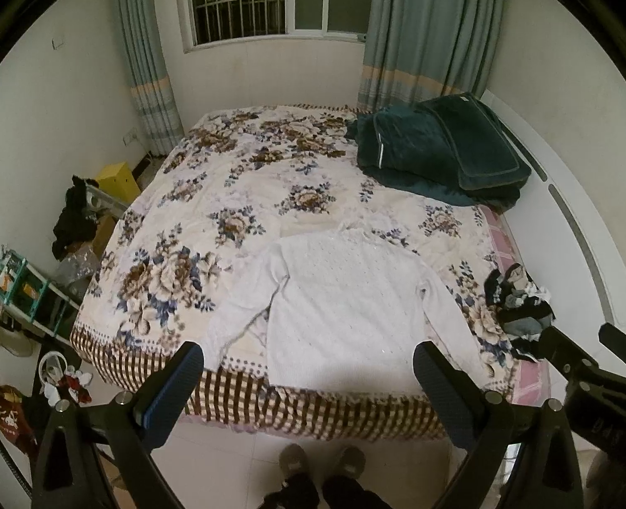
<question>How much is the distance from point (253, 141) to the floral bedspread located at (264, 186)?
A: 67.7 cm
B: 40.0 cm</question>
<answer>B</answer>
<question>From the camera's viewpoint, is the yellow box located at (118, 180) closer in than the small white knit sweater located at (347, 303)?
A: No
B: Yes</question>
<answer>A</answer>
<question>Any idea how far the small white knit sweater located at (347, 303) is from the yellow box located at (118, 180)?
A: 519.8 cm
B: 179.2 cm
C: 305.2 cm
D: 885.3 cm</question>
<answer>B</answer>
